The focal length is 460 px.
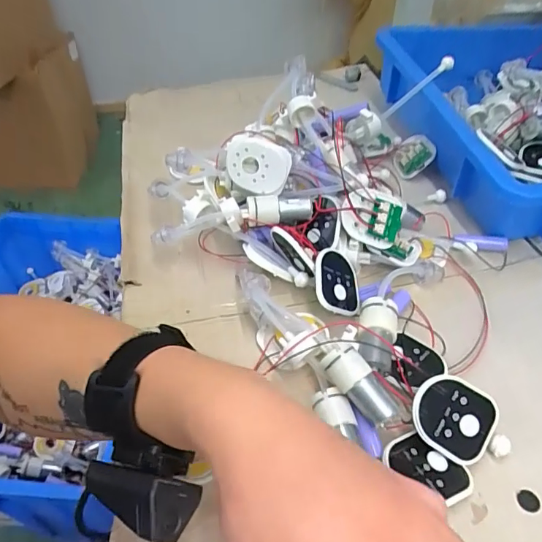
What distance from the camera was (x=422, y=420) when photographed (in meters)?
0.307

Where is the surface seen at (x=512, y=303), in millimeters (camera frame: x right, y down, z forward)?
(218, 29, 419)

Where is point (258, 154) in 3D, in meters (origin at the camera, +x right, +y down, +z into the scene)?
(-0.011, -0.106, 0.422)

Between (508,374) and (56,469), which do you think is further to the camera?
(56,469)

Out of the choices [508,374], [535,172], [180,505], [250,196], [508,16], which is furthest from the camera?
[508,16]

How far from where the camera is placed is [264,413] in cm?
20.4

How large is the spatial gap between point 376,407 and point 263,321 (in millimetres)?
118

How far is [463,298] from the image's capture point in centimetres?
42.1

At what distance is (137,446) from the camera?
24.2cm

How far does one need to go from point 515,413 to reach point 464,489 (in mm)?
81

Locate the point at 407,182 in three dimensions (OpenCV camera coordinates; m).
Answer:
(0.166, -0.108, 0.566)

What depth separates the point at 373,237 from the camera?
1.397ft

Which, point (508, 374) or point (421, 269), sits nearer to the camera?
point (508, 374)

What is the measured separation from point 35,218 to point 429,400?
0.936 meters

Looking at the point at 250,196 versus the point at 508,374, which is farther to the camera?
the point at 250,196

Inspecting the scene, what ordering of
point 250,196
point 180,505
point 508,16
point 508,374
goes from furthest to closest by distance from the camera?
point 508,16, point 250,196, point 508,374, point 180,505

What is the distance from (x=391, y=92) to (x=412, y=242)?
0.286 m

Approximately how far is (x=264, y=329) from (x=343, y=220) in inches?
4.83

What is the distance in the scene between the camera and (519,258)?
0.460m

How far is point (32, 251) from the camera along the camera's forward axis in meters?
0.994

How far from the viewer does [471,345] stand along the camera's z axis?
38.5cm

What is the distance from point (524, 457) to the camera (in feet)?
1.041

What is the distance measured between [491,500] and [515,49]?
2.171ft
